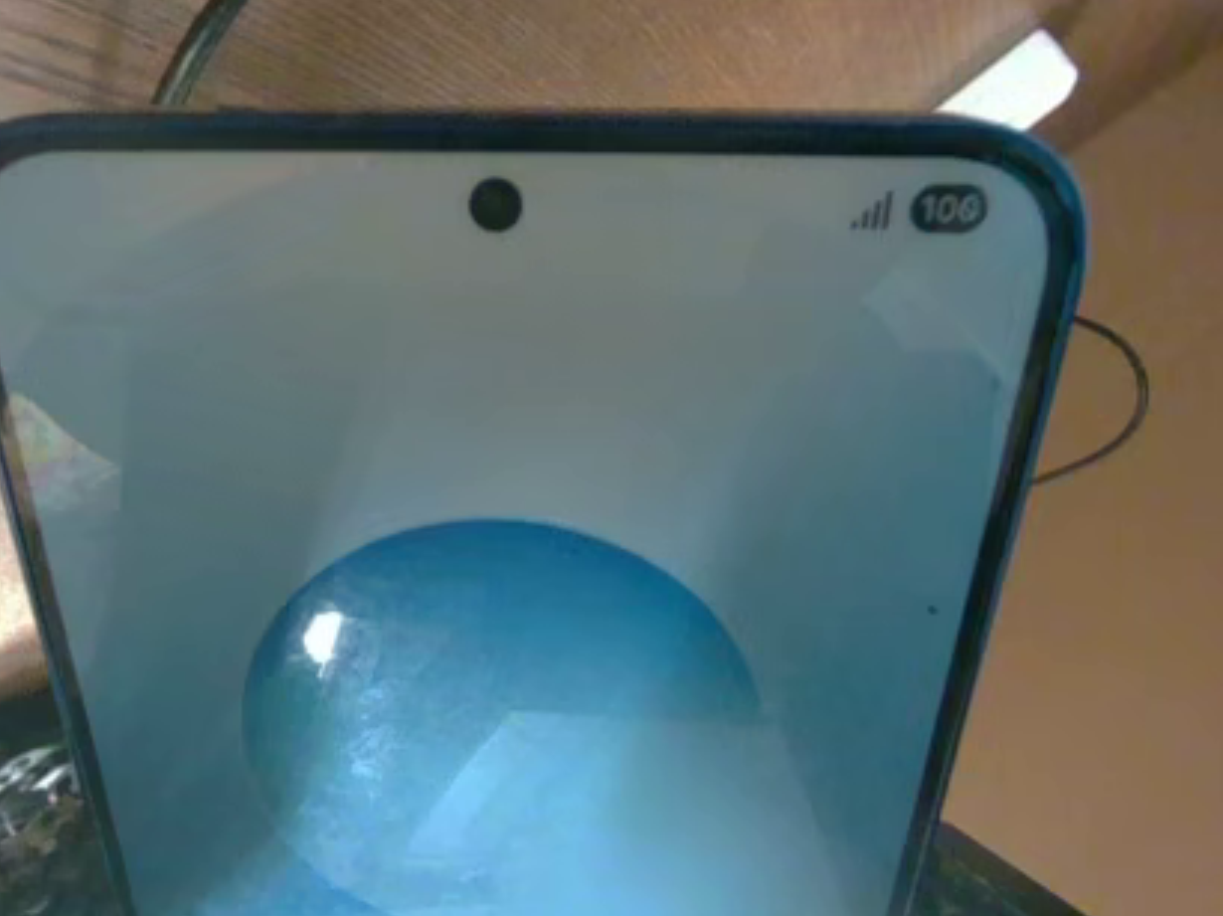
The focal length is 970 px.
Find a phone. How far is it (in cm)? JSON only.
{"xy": [514, 416], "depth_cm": 7.1}
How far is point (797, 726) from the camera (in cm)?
8.1
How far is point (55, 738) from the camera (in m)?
0.49
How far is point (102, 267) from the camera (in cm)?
6.8
